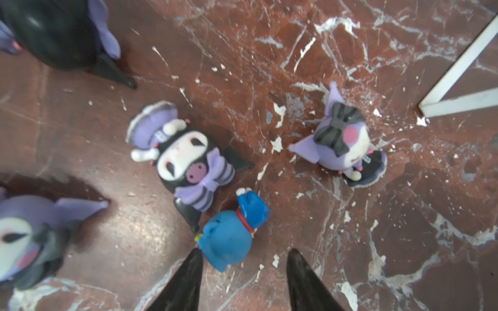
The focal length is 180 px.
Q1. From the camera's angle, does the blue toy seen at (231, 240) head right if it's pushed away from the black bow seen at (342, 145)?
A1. no

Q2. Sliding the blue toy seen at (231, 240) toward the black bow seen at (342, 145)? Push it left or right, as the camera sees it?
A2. right

